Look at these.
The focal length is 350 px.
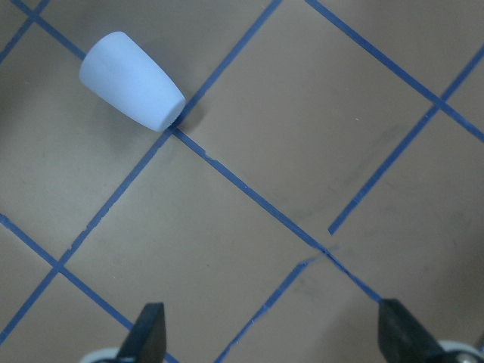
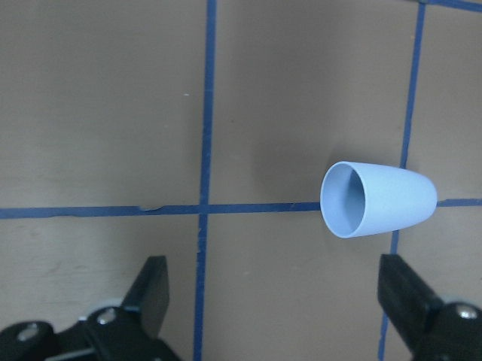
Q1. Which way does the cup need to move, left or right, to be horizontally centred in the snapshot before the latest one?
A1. right

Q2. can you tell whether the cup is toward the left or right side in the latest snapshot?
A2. right

